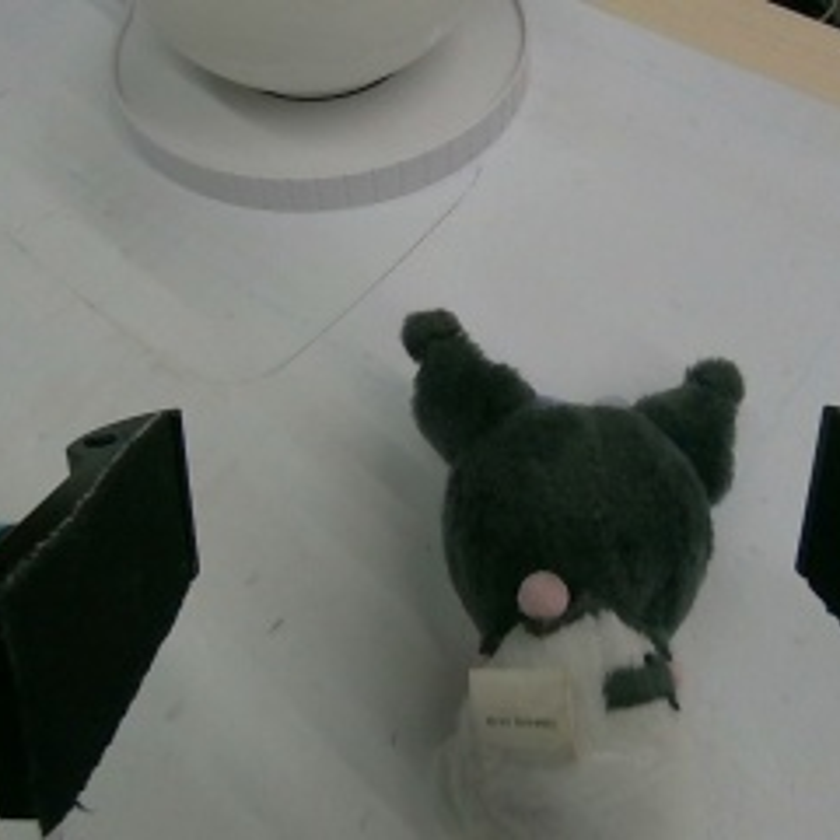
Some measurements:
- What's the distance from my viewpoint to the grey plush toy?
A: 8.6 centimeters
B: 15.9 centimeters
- B: 15.9 centimeters
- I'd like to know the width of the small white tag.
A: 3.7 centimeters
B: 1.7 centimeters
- B: 1.7 centimeters
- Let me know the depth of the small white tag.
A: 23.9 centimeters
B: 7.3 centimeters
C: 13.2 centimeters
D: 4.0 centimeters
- C: 13.2 centimeters
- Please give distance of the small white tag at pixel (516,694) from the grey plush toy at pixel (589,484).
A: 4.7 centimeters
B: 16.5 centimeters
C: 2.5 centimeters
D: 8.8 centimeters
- A: 4.7 centimeters
